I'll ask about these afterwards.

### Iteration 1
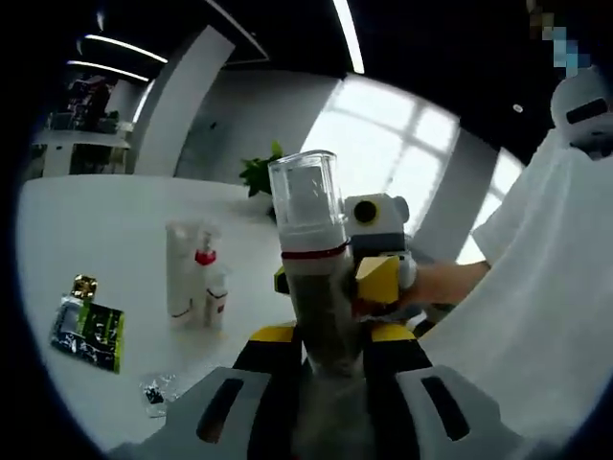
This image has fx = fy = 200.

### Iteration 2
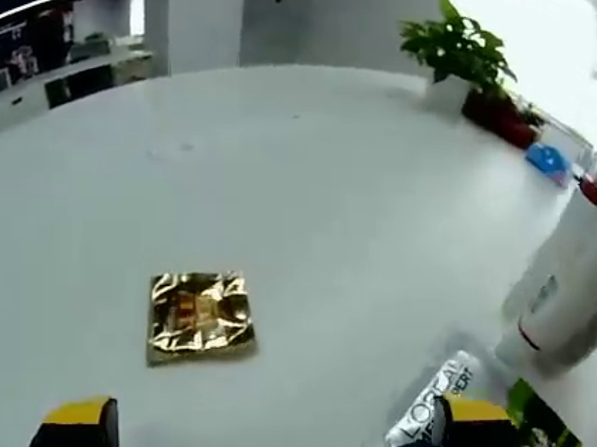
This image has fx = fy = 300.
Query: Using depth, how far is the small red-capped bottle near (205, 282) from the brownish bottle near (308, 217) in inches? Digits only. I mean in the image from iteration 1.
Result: 10.9
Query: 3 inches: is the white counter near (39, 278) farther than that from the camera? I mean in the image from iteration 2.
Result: yep
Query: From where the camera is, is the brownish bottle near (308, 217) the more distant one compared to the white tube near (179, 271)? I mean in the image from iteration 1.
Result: nope
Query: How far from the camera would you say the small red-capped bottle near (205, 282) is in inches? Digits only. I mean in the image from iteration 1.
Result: 10.7
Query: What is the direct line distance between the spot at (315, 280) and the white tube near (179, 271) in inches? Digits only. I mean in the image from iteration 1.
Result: 9.3
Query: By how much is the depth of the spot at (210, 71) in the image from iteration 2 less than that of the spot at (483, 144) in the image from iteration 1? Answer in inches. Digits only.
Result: 37.8
